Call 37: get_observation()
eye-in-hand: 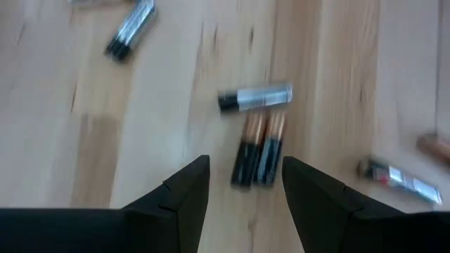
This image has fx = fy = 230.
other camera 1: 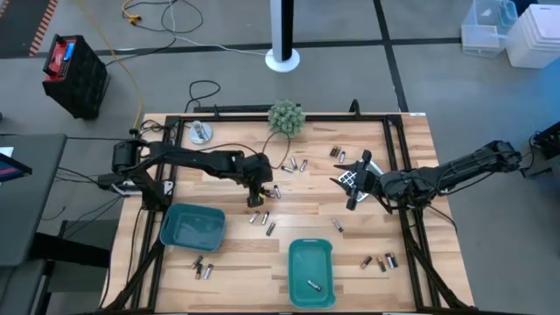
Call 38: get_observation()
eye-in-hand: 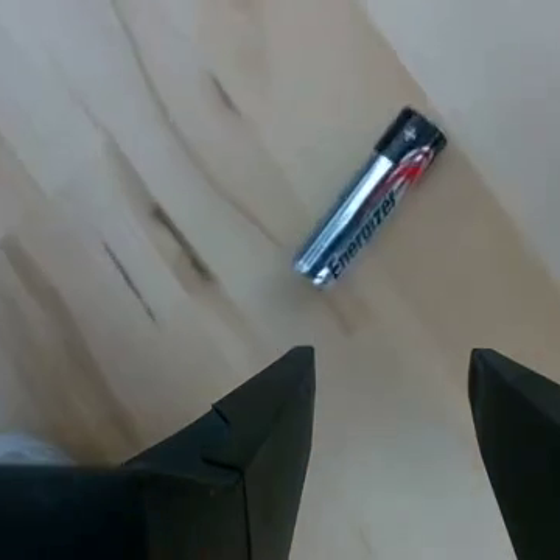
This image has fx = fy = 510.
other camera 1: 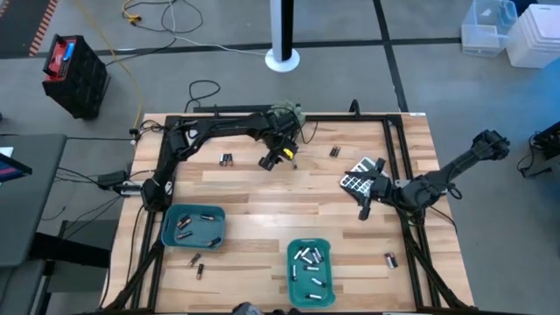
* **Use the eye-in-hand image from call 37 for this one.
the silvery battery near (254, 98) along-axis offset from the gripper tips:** 5.8 centimetres
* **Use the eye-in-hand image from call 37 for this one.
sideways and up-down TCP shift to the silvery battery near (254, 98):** Right: 0.9 centimetres, up: 2.1 centimetres
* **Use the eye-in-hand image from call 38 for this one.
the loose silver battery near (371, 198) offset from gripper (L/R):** Left: 0.5 centimetres
